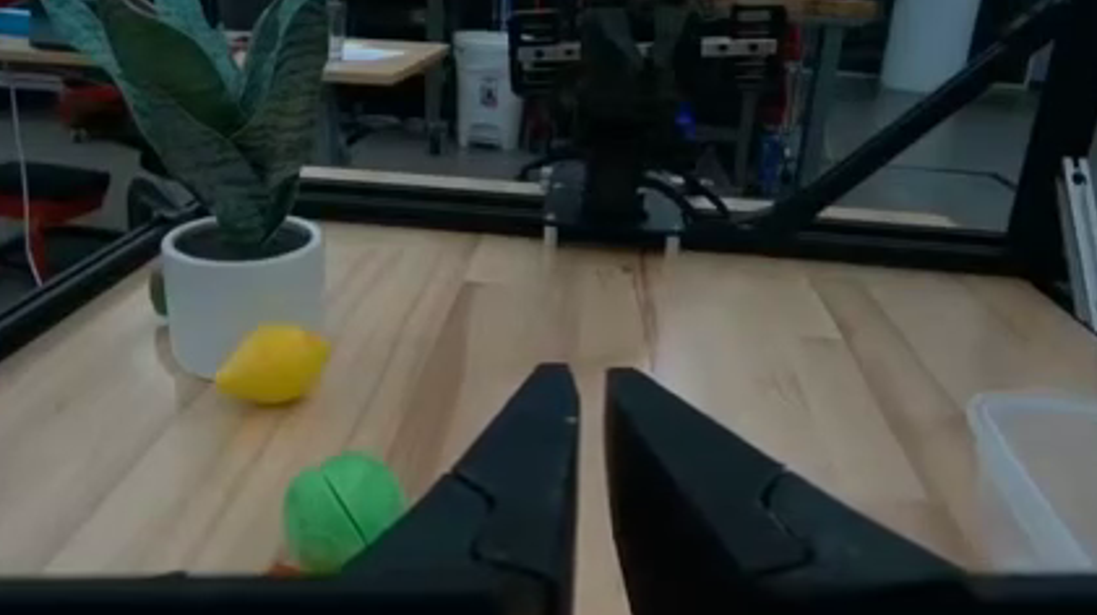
In reality, the yellow lemon is 4.5 centimeters wide.
The spiky potted plant at column 222, row 113 and the green fruit at column 342, row 504 sit about 22.6 centimeters from each other.
The green fruit at column 342, row 504 has a depth from the camera of 32.7 centimeters.
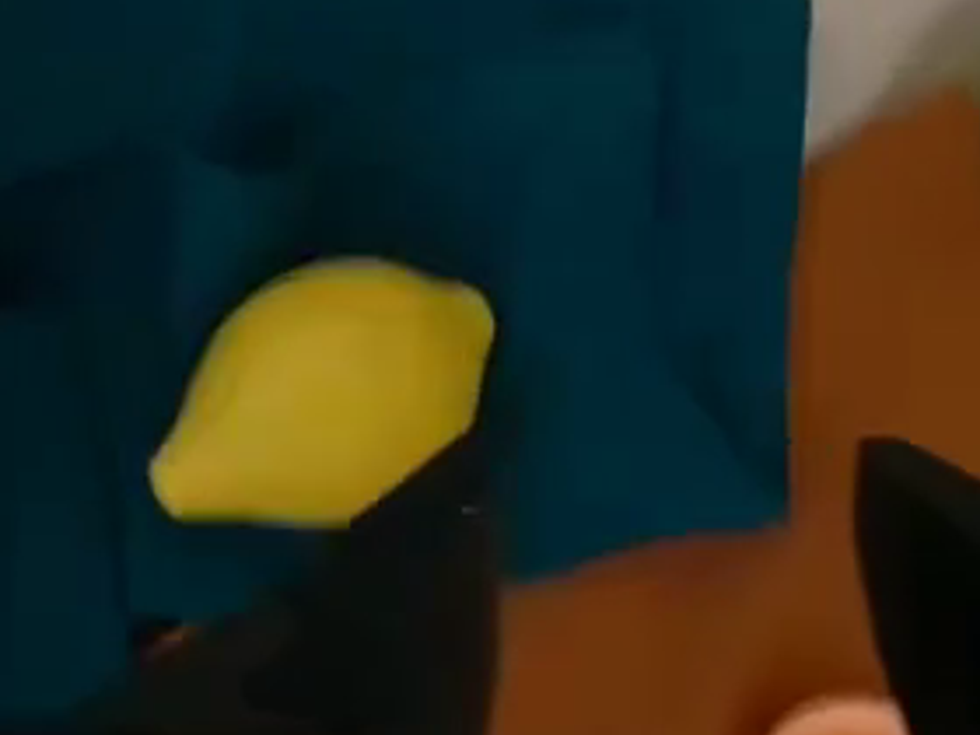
The yellow lemon has a depth from the camera of 18.4 centimeters.
